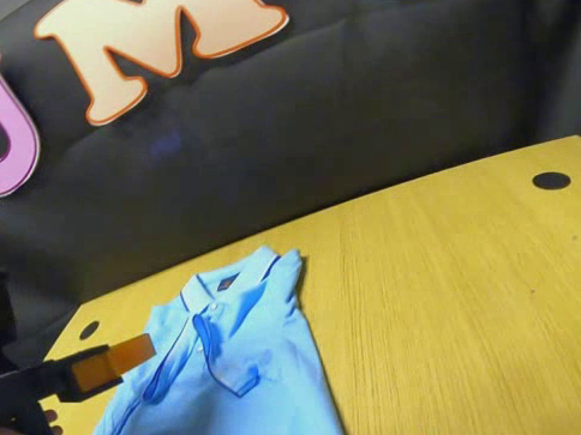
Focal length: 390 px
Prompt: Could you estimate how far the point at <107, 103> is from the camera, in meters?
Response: 0.561 meters

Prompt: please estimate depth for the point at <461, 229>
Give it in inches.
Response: 17.4 inches

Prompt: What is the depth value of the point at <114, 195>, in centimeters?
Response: 64.4 centimeters

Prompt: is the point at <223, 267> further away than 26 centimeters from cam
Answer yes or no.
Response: Yes

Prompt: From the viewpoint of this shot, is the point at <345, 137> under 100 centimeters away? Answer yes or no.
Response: Yes

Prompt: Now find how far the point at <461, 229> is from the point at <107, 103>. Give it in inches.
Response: 22.5 inches

